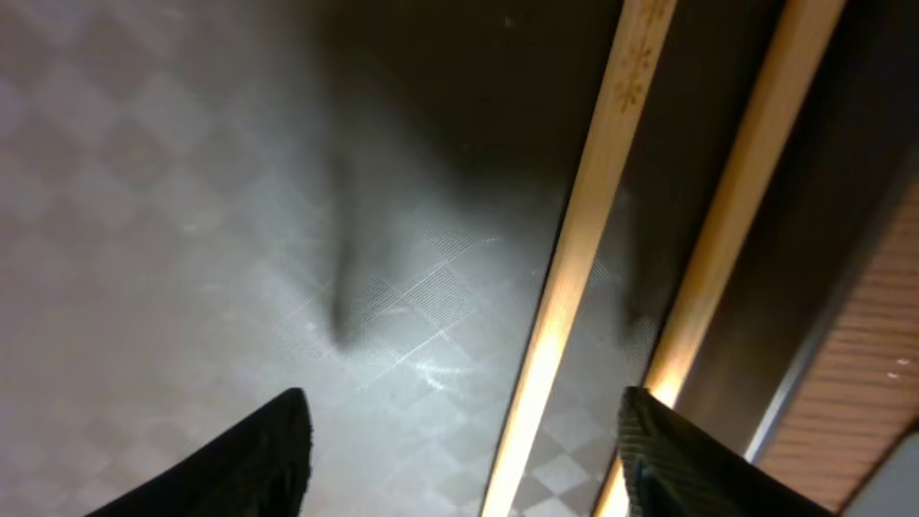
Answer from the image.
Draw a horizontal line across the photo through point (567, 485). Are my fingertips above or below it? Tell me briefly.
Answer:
The fingertips appear above point (567, 485) in the photo.
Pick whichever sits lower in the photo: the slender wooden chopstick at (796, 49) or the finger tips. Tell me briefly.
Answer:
In the photo, the finger tips appear lower than the slender wooden chopstick at (796, 49).
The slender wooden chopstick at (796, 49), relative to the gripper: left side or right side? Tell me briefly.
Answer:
Right, that's it.
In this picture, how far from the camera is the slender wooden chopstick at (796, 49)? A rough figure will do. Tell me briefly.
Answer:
The slender wooden chopstick at (796, 49) sits about 8 cm away.
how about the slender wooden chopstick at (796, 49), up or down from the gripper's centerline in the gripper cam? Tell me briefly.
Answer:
Should be up.
